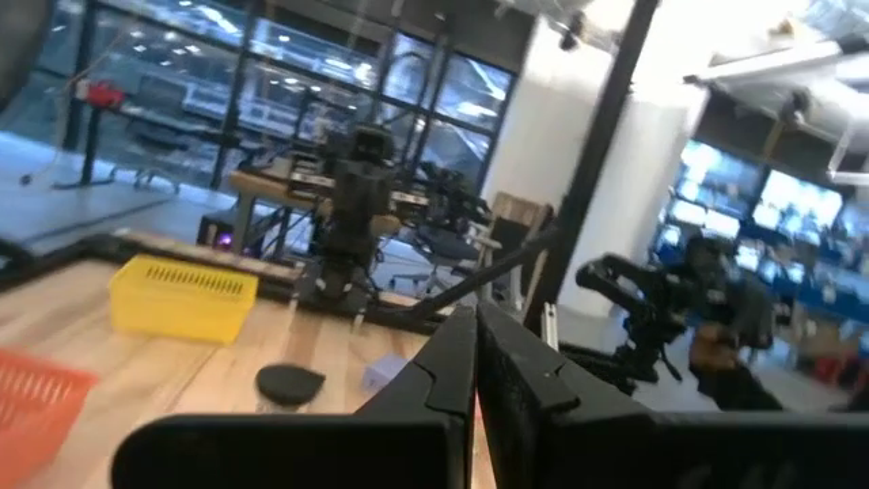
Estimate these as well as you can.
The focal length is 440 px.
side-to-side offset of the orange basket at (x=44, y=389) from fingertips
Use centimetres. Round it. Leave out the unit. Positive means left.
30
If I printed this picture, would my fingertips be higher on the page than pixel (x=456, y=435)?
yes
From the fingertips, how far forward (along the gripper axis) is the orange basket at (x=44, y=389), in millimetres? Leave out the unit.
167
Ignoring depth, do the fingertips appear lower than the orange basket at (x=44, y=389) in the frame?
no
